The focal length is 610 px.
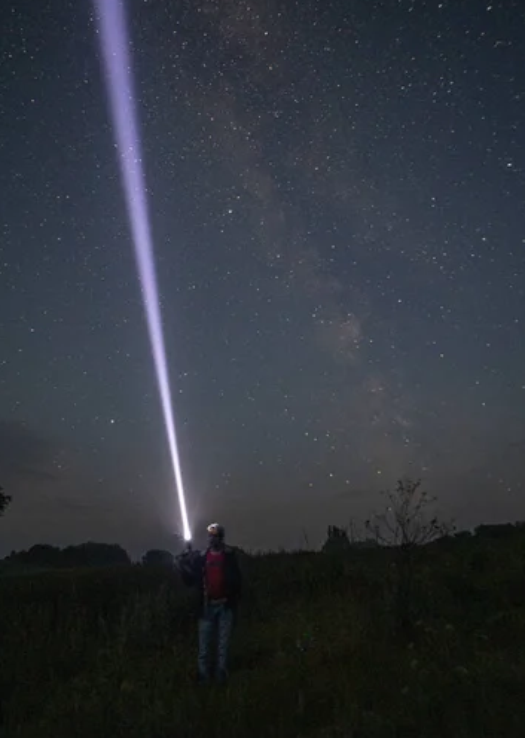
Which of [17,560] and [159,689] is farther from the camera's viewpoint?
[17,560]

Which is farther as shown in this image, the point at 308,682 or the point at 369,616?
the point at 369,616

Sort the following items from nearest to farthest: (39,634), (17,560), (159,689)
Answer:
(159,689) < (39,634) < (17,560)

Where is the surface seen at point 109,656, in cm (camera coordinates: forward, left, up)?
(865, 210, -395)

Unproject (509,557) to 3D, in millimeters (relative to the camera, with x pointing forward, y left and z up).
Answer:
(11261, -4509, -3434)

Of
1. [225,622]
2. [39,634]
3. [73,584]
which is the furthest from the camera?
[73,584]

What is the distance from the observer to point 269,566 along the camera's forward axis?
15.2 meters

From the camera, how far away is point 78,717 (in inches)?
194

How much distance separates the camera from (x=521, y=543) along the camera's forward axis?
12157mm

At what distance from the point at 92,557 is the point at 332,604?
6027 centimetres

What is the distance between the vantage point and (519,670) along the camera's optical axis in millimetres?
5331

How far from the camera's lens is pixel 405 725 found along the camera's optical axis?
437 cm

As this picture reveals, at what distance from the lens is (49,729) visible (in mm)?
5058

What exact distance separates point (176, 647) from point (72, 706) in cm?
344

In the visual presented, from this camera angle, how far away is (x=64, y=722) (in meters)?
5.02

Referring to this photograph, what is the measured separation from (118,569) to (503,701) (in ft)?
44.4

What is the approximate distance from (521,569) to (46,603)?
871cm

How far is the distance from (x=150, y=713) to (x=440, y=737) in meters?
2.12

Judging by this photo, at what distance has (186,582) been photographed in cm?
856

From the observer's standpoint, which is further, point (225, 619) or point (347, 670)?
point (225, 619)

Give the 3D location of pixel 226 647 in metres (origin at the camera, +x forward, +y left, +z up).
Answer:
(7.87, 0.44, -3.50)

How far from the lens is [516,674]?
519 cm

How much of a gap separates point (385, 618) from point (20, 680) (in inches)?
186
